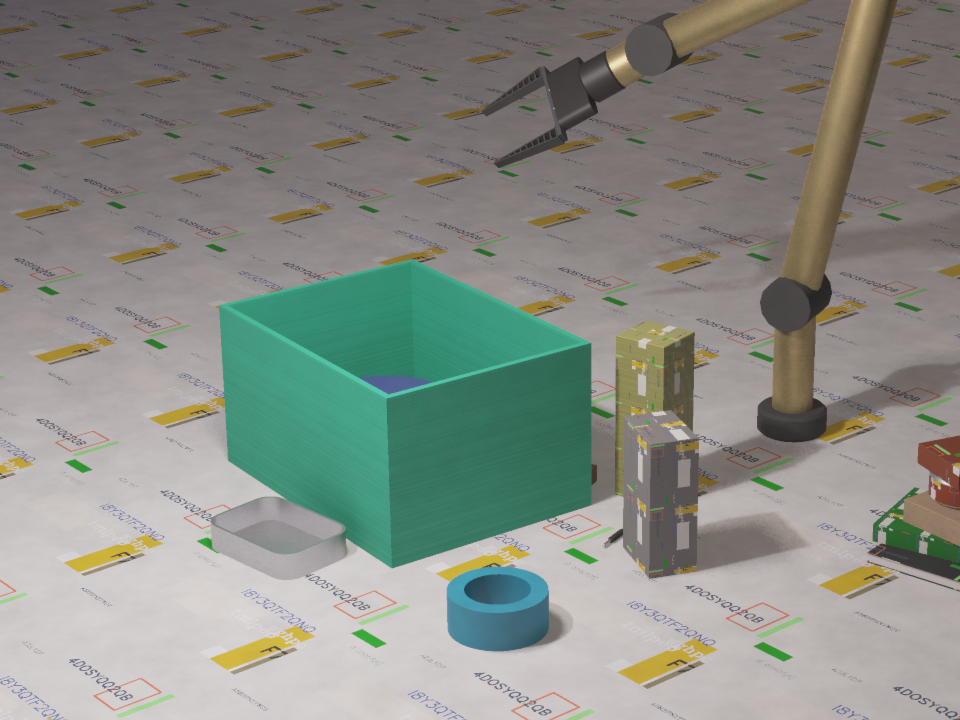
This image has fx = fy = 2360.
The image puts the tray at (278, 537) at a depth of 290 cm.
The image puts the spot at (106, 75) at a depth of 506 cm.
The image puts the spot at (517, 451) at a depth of 289 cm.
